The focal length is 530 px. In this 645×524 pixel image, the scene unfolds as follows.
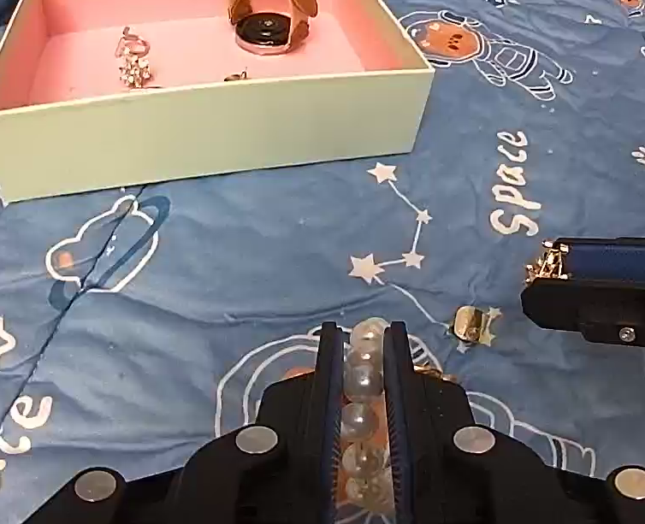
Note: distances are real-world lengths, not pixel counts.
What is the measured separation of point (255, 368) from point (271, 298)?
0.030m

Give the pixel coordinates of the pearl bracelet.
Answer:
(363, 403)

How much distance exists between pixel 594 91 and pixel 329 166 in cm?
20.1

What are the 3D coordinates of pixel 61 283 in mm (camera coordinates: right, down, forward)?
(-101, 10, 186)

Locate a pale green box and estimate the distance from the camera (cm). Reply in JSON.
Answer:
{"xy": [198, 137], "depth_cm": 21.1}

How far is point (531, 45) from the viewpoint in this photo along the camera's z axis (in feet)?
1.083

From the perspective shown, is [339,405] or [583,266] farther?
[583,266]

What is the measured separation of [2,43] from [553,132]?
11.64 inches

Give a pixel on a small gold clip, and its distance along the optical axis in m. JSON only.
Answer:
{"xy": [470, 324], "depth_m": 0.196}

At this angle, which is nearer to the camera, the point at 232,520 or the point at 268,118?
the point at 232,520

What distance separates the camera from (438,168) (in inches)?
9.67

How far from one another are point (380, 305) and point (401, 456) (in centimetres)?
12.0

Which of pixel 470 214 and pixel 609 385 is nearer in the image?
pixel 609 385

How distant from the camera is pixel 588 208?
23.9 centimetres

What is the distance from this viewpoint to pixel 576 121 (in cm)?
28.2

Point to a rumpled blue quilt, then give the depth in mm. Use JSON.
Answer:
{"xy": [532, 76], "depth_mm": 304}

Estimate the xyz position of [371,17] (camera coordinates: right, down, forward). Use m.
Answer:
(0.026, -0.135, 0.268)

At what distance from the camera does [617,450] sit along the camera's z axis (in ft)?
0.532

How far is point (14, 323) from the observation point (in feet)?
0.563

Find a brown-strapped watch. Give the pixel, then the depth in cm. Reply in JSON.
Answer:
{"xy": [264, 32], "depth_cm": 29.4}

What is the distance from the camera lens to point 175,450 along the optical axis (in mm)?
155

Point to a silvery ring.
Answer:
(133, 50)

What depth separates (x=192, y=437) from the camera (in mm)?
158
